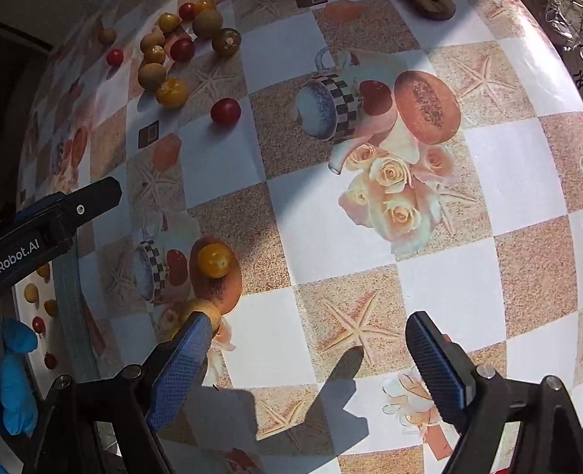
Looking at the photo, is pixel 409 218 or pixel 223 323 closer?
pixel 409 218

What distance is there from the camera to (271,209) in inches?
6.56

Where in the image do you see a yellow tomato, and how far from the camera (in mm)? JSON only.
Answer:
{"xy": [216, 260], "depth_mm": 160}

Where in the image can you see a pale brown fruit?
(201,308)

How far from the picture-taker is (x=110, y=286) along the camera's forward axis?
0.211 m

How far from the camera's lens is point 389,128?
0.146m

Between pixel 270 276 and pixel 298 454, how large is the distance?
14.1cm

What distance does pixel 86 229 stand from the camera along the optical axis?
0.223 m

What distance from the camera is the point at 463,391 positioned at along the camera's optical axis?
0.057 meters

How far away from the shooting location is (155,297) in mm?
193

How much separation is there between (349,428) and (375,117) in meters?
0.202

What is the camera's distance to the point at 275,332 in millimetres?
165

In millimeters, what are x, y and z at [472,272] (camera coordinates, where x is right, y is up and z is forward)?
(103, -20, 131)

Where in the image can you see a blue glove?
(11,382)

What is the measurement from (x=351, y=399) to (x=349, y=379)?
0.053 feet

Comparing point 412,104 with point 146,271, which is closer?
point 412,104

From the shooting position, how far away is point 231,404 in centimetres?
17.4

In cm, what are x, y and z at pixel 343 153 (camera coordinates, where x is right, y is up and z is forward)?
(3.0, 4.9, 15.4)

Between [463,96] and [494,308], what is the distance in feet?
0.437

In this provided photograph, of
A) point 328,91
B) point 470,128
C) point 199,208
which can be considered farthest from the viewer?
point 199,208
